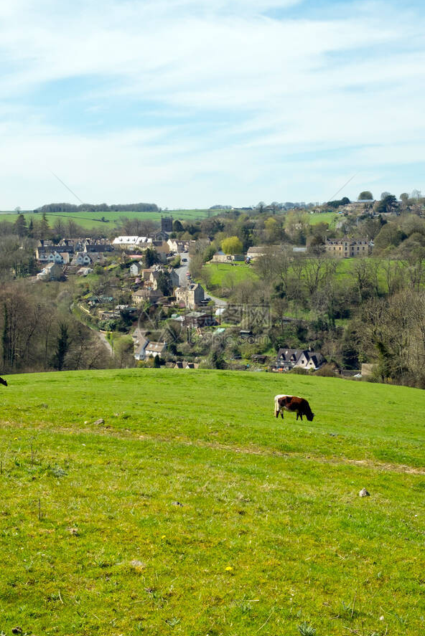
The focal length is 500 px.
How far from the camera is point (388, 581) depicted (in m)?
8.34

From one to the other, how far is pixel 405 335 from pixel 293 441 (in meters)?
40.0

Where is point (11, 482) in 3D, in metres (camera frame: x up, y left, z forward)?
(-3.60, 4.38, 10.76)

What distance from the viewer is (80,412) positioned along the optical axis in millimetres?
19227

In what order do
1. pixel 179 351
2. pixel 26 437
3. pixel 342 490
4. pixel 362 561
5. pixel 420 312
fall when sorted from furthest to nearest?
pixel 179 351 > pixel 420 312 > pixel 26 437 > pixel 342 490 > pixel 362 561

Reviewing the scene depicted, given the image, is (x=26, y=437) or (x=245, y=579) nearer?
(x=245, y=579)

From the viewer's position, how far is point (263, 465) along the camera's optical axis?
565 inches

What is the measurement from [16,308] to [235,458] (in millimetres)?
55003

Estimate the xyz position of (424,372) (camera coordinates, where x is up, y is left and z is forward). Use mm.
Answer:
(-5178, -19943, 47328)

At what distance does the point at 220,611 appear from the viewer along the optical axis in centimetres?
703

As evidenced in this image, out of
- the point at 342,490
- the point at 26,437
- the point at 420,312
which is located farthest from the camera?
the point at 420,312

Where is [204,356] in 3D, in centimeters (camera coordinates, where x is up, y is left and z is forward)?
(-614, 131, 7821)

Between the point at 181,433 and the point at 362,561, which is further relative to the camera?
the point at 181,433

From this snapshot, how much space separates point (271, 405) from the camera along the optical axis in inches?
1000

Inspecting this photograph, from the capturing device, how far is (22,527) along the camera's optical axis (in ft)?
29.1

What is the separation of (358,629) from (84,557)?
433 centimetres

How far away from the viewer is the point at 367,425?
22.6 meters

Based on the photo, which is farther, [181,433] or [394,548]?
[181,433]

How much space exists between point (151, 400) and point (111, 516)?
46.9ft

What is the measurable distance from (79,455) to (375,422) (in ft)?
50.0

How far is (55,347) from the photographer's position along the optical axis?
207 ft

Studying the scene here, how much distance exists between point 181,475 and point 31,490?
3.65m

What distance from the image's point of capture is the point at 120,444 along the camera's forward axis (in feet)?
49.4
